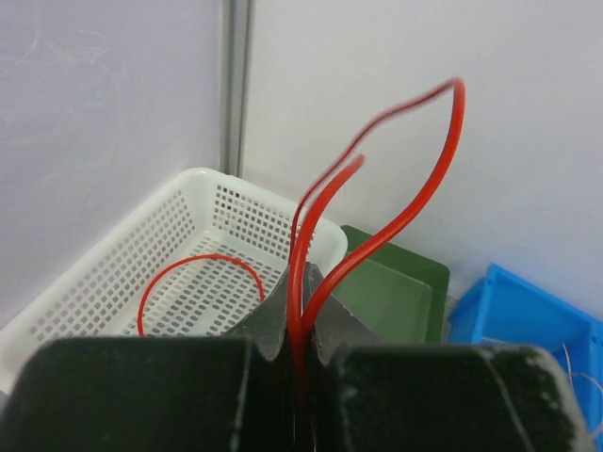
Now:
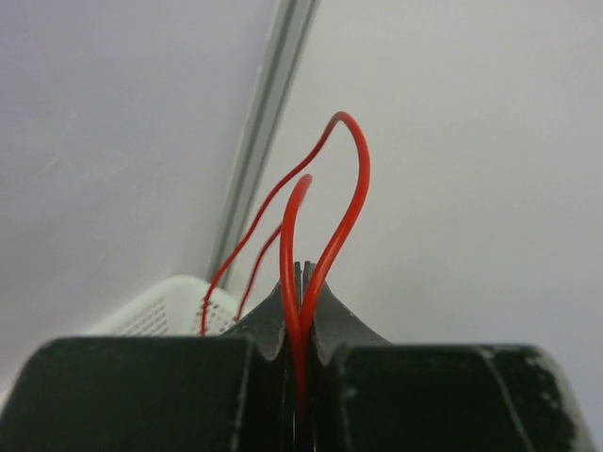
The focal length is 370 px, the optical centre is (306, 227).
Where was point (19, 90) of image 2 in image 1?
out of view
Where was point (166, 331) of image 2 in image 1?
[191, 222]
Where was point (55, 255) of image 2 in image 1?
[68, 145]
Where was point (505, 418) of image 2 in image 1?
on the gripper
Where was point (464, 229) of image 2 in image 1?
[459, 67]
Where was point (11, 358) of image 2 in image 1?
[61, 245]
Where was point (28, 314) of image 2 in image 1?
[62, 203]
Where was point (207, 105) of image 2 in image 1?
out of view
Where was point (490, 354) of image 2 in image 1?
on the gripper
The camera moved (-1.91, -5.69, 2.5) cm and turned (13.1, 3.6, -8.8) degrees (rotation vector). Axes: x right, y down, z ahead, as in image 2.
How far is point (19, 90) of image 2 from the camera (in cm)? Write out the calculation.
Match in image 1: out of view, so can't triangulate
Depth ≈ 21.5 cm
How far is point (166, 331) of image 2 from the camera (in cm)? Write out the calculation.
Match in image 1: (191, 222)
Lens distortion: small
Corrected for the turn = (191, 222) rotated by (-13.1, -3.6, 8.8) degrees = (158, 288)
Disparity in y = 288 - 331 = -43 px
Pixels from centre = 288 - 227 = 61 px
Depth = (focal length · move down - pixels from centre · move ahead) / disparity = (370 · (-5.69) - 61 · 2.5) / (-43) = (-2105.3 - 152.5) / (-43) = -2257.8 / (-43) = 52.5 cm
